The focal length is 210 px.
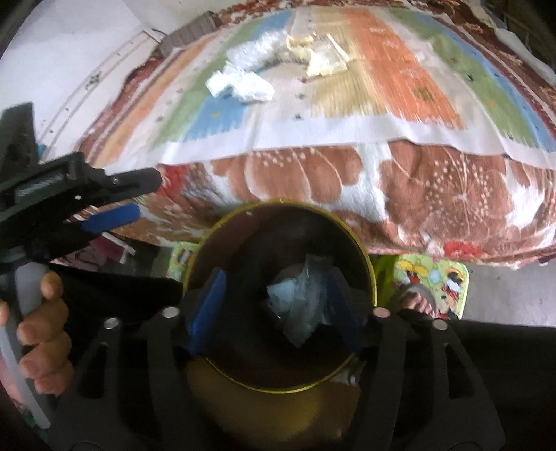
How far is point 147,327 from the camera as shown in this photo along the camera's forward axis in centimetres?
6.3

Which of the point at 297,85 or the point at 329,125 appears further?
the point at 297,85

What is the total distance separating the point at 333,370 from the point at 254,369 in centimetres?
11.1

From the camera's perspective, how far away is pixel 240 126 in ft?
0.924

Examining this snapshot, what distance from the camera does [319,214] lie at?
10.16 inches

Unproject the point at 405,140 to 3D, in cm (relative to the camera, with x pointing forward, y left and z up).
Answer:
(19.8, -14.6, 9.0)

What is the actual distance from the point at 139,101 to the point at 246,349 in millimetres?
813

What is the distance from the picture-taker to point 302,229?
328 mm

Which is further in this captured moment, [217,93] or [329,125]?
[217,93]

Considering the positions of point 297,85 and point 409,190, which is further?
point 297,85

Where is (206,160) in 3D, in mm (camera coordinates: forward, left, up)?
(284, 99, 85)

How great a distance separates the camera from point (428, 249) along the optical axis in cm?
27.0

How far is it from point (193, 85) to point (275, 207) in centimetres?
41.2

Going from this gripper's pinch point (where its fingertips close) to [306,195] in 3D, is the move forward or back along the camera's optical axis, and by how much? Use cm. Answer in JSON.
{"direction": "forward", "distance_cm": 13.5}

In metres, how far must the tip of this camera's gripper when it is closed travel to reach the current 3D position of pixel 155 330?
0.081

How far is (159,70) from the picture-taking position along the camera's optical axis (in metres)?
0.702

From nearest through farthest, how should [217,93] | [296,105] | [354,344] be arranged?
[354,344], [296,105], [217,93]

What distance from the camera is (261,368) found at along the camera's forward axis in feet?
0.781

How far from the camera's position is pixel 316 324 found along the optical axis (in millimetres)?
345

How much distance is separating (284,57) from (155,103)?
38.2cm

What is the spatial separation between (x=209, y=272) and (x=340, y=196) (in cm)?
21.9

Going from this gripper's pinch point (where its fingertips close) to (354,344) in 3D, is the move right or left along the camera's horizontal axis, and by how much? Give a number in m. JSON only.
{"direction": "right", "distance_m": 0.028}

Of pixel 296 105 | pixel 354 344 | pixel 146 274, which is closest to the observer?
pixel 354 344

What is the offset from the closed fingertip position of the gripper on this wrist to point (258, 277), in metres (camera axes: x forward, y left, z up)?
(0.267, 0.035, -0.072)

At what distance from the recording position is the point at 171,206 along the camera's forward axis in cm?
36.9

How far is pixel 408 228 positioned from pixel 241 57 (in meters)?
0.408

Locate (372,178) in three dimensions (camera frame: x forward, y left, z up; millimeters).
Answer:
(224, -110, 47)
